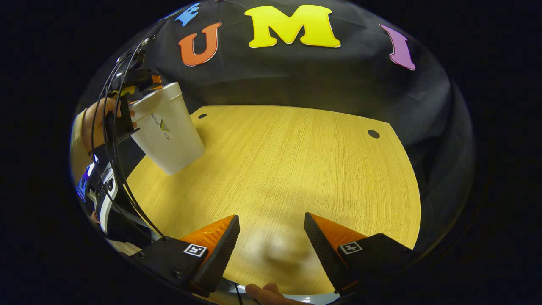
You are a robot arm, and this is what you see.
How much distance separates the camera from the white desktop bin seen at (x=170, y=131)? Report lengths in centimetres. 29.6 centimetres
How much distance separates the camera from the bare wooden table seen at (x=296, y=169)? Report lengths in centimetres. 34.3 centimetres
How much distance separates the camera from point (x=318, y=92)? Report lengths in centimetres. 48.6 centimetres
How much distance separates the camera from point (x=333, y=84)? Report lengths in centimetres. 43.1 centimetres
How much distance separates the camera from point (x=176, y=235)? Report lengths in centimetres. 21.9 centimetres
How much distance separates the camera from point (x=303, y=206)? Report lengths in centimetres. 26.8 centimetres
